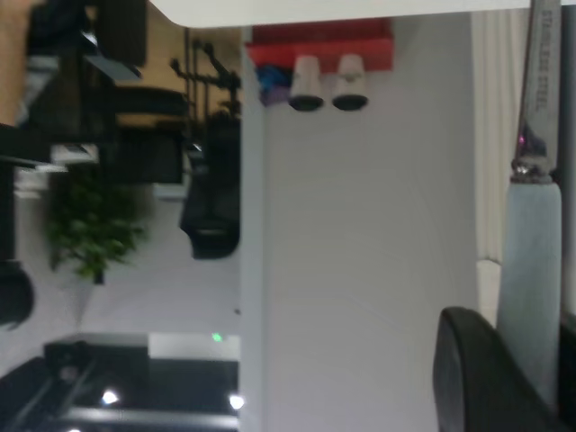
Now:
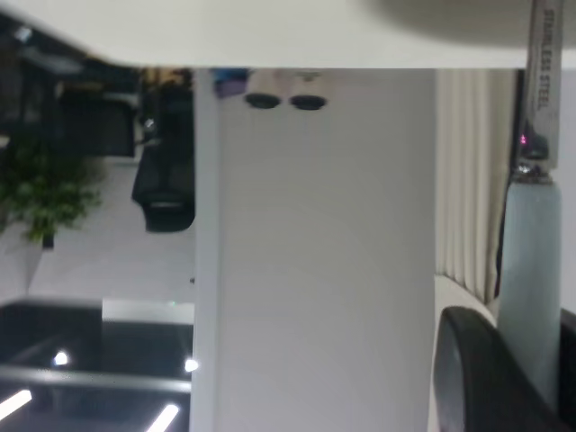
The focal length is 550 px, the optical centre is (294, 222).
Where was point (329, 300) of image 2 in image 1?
[376, 297]
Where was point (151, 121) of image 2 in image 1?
[199, 148]
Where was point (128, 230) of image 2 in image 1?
[174, 265]
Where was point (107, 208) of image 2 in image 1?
[155, 243]
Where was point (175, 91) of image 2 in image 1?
[224, 120]
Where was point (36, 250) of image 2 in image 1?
[87, 286]
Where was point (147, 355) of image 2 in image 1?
[193, 389]
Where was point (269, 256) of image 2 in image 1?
[315, 255]
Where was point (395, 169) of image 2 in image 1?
[438, 165]
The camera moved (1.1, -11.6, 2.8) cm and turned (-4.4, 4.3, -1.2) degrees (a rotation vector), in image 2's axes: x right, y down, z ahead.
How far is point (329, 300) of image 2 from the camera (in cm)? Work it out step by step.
In image 1: (376, 297)
Lens distortion: small
Corrected for the turn = (376, 297) rotated by (4.4, -4.3, 1.2) degrees = (333, 255)
Disparity in y = 255 - 300 = -45 px
Pixels from centre = 255 - 222 = 33 px
Depth = (focal length * move down - pixels from centre * move ahead) / disparity = (550 * (-11.6) - 33 * 2.8) / (-45) = (-6380 - 92.4) / (-45) = -6472.4 / (-45) = 143.8 cm
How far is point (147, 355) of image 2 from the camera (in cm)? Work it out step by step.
In image 1: (193, 389)
Lens distortion: small
Corrected for the turn = (193, 389) rotated by (4.4, -4.3, 1.2) degrees = (149, 344)
Disparity in y = 344 - 355 = -11 px
Pixels from centre = 344 - 222 = 122 px
Depth = (focal length * move down - pixels from centre * move ahead) / disparity = (550 * (-11.6) - 122 * 2.8) / (-11) = (-6380 - 341.6) / (-11) = -6721.6 / (-11) = 611.1 cm
